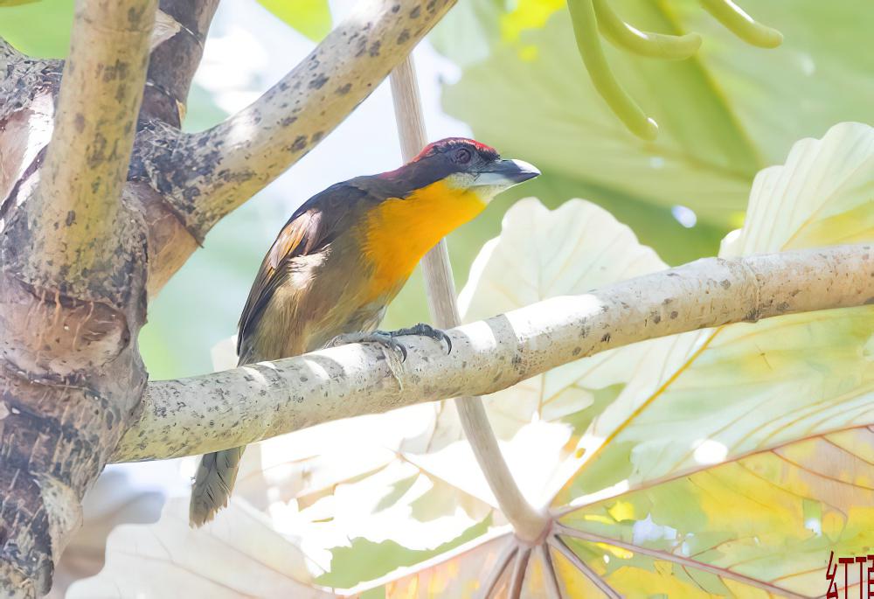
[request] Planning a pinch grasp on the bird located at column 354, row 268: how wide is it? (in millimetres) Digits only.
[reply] 76
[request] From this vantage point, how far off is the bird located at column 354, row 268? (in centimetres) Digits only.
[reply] 49.9
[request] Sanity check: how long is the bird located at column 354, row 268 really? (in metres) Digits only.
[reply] 0.173
